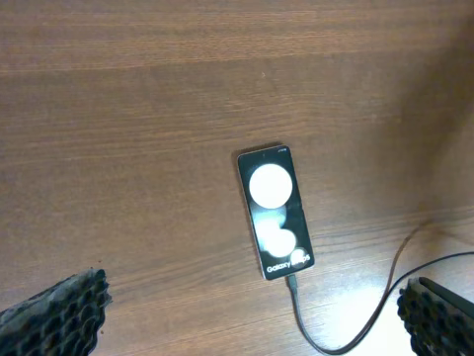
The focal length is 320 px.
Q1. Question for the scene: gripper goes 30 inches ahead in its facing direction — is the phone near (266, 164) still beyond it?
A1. no

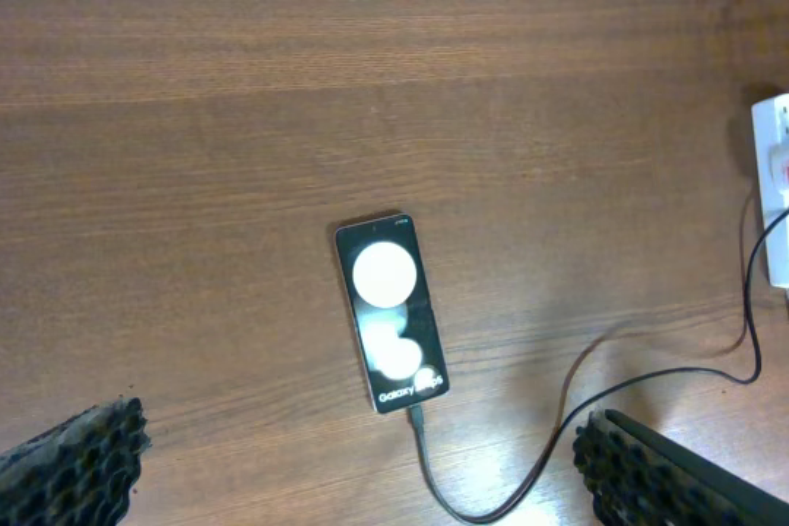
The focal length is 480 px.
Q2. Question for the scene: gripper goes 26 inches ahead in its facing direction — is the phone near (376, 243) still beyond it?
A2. no

